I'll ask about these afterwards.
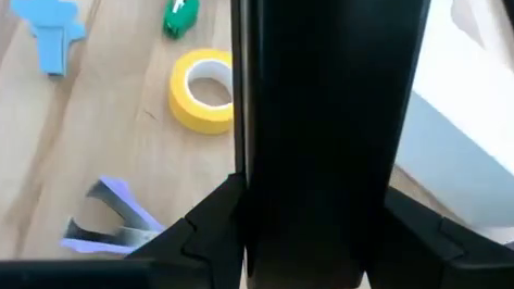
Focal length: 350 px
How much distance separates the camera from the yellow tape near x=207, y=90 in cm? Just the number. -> 27.9
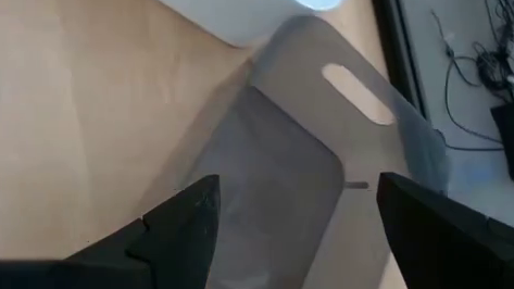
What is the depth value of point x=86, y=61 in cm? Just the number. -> 19.5
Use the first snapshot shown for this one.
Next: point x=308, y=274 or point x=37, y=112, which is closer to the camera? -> point x=308, y=274
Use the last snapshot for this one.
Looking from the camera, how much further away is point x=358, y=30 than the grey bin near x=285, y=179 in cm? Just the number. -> 5.4
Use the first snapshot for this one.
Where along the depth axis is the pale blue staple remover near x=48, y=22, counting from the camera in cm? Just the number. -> 22.0
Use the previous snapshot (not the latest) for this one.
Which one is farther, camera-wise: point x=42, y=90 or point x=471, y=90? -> point x=471, y=90
